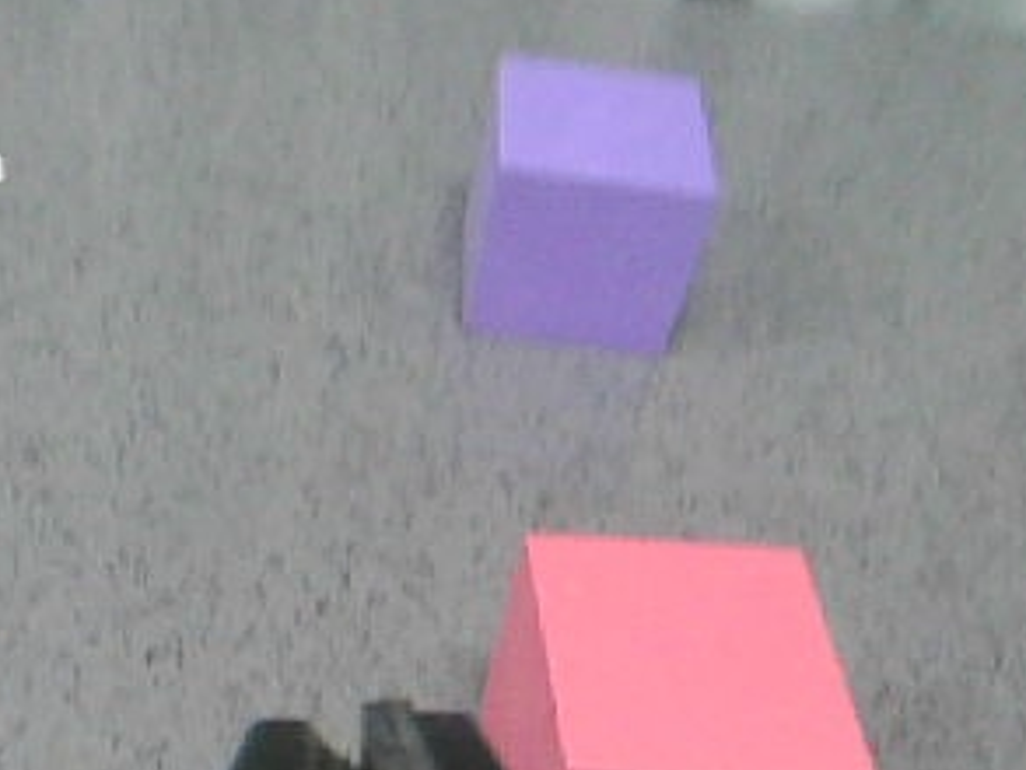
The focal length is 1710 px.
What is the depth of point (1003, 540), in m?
0.462
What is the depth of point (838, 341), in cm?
51.8
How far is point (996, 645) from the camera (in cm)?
43.4
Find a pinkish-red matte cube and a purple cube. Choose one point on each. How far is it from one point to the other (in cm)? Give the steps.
Pinkish-red matte cube: at (674, 726), depth: about 32.3 cm
Purple cube: at (597, 201), depth: about 46.6 cm
Offset in the image plane: about 11.9 cm
Depth offset = 46.6 - 32.3 = 14.3 cm
Distance = sqrt(offset in the image plane^2 + depth offset^2) = sqrt(11.9^2 + 14.3^2) = 18.6 cm
